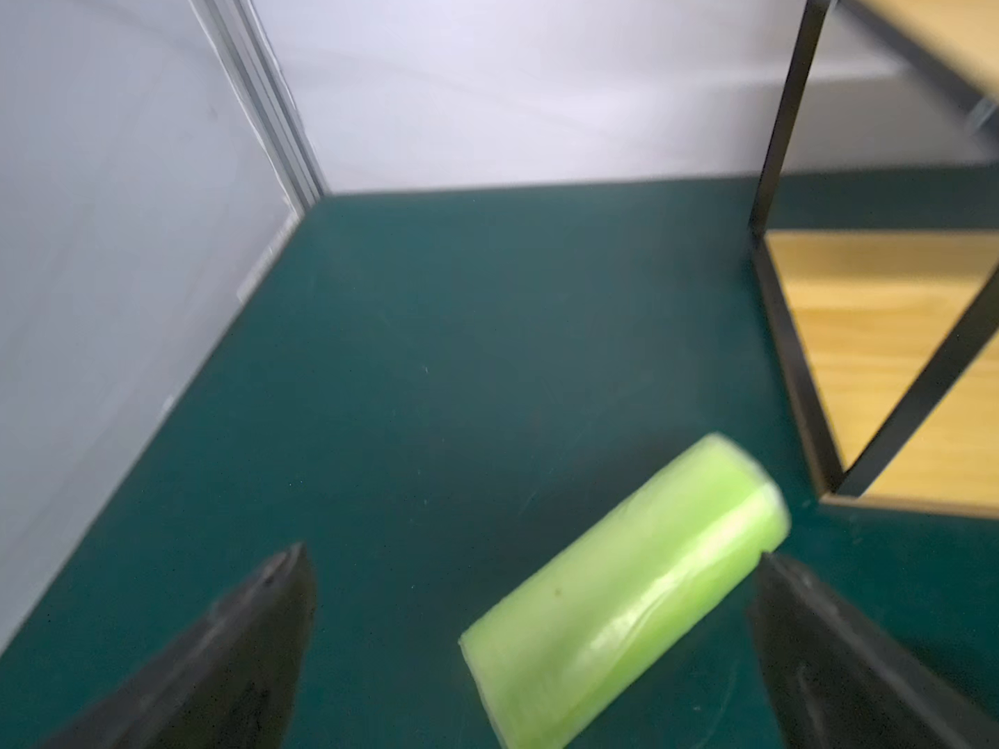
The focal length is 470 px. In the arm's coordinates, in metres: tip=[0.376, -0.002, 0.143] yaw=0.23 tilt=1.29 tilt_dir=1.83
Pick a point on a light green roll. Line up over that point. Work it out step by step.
Light green roll: pixel (574, 634)
Spot straight below the gripper: (563, 695)
Offset right in the picture ≈ 0.005 m
Offset up in the picture ≈ 0.016 m
Picture right, in the arm's axes = (cos(yaw), sin(yaw)) = (cos(0.23), sin(0.23)) = (0.974, 0.228)
Picture up, in the arm's axes = (-sin(yaw), cos(yaw)) = (-0.228, 0.974)
Move = offset right × picture right + offset up × picture up = 0.005 × (0.974, 0.228) + 0.016 × (-0.228, 0.974) = (0.001, 0.017) m
Target = tip + move = (0.376, -0.002) + (0.001, 0.017) = (0.377, 0.015) m
Length of the move = √(0.001² + 0.017²) = 0.017 m
Already lined up (within 0.02 m)? 0.017 < 0.02, so yes
